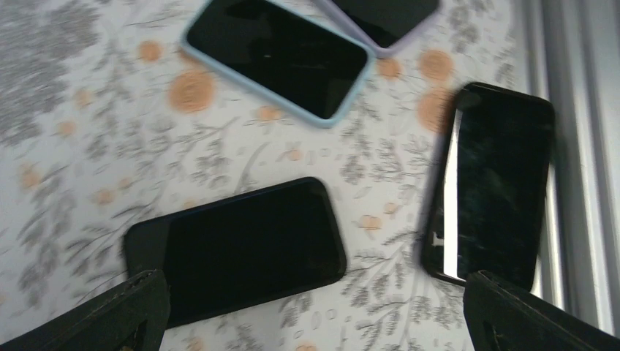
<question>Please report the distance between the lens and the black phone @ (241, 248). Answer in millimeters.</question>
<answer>It's roughly 221 mm from the lens.</answer>
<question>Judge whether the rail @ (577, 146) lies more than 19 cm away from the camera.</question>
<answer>Yes</answer>
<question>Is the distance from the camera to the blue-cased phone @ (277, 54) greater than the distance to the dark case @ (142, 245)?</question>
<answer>Yes</answer>
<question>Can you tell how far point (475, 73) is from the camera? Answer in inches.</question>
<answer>Estimated at 10.1 in.</answer>
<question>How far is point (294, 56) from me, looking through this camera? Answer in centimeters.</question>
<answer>25.5 cm or so.</answer>
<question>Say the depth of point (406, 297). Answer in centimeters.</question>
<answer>About 21.9 cm from the camera.</answer>
